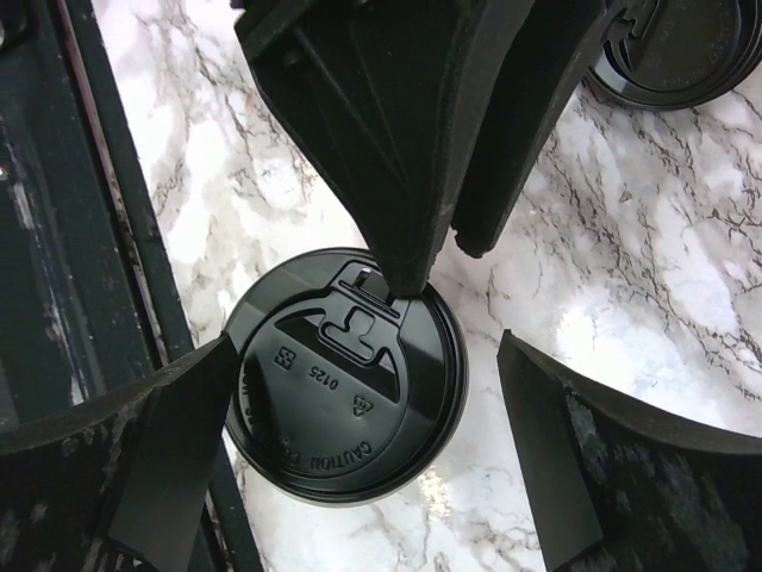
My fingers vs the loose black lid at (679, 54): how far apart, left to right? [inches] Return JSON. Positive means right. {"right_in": 6.2}
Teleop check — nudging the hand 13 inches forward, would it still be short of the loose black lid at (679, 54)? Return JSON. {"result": false}
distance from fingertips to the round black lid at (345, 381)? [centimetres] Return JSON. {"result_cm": 1.4}
